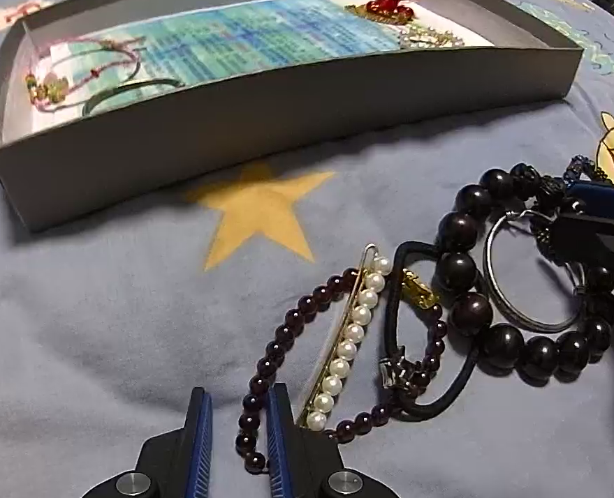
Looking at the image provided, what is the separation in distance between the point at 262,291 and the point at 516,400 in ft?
0.287

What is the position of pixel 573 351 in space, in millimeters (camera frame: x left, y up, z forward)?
(-92, -31, 123)

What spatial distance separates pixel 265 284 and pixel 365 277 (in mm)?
30

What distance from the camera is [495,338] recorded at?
12.5cm

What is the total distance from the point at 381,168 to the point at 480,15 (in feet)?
0.640

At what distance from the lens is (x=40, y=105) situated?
0.178m

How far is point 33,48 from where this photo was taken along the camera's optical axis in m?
0.216

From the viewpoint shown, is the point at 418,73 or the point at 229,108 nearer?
the point at 229,108

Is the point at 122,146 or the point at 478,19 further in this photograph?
the point at 478,19

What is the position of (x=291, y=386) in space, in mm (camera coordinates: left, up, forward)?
(4, -36, 111)

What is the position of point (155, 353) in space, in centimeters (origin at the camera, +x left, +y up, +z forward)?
(4.0, -2.8, 10.8)

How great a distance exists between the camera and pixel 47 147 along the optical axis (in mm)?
106

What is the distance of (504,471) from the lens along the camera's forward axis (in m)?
0.104

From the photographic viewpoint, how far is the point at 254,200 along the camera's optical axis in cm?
14.0

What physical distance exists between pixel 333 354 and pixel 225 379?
1.21 inches

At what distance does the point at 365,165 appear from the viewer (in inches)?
6.14

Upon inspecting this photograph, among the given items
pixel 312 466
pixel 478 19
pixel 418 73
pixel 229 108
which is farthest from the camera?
pixel 478 19

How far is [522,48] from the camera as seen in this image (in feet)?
0.556

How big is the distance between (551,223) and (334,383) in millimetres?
104

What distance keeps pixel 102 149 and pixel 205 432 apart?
8.6 cm

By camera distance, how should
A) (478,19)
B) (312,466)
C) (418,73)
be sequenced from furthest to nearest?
(478,19)
(418,73)
(312,466)

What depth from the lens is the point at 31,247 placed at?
0.387 ft

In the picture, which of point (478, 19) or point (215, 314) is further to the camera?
point (478, 19)
